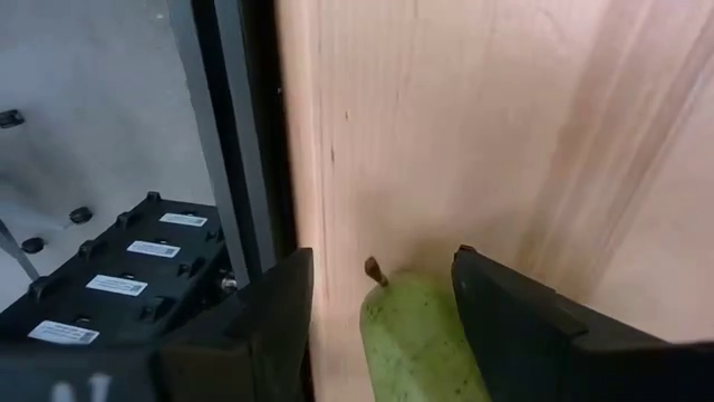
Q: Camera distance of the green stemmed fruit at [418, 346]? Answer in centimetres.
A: About 10.1 cm from the camera.
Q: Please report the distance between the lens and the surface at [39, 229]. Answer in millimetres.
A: It's 1103 mm away.
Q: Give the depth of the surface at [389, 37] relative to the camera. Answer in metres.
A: Close to 0.079 m.
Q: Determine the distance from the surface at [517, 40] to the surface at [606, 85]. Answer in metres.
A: Straight line: 0.021 m.
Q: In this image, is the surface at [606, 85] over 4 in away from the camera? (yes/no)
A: No.
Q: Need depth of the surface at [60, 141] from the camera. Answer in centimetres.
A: Somewhere near 87.1 cm.
